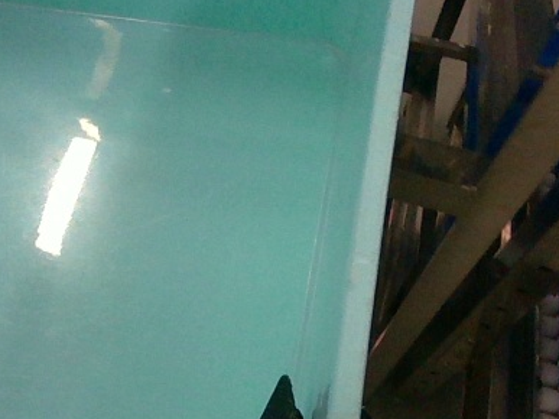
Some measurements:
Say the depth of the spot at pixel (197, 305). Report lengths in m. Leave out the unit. 0.177
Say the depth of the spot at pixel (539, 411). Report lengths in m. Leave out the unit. 0.674
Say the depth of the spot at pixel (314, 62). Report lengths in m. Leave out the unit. 0.209
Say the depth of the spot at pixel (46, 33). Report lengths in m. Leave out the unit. 0.214
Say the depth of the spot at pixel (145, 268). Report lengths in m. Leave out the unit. 0.182
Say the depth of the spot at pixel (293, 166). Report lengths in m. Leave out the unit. 0.195
